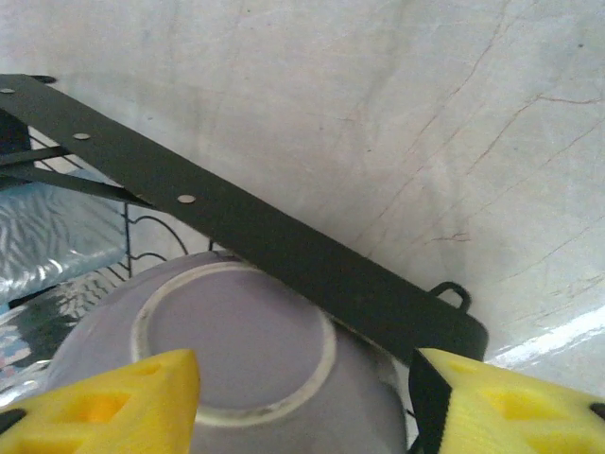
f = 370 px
I want to know how far the tumbler @ (47, 227) is from the camera. Round it.
25 cm

How far away from the viewer does the point at (74, 184) sit? Round it.
19 cm

How much distance separates the camera from the point at (66, 215)? Round it.
26 cm

Work out how far the lavender bowl @ (236, 350) is from the camera's viewpoint. Round it.
13 cm

Tell me if the point at (164, 53) is farther away than the point at (534, 98).
Yes

Between the point at (185, 321) and the tumbler @ (47, 227), what's the distance? Round it.
18 cm

What depth would a depth sensor at the camera report for the point at (602, 168)? Round it.
14 cm

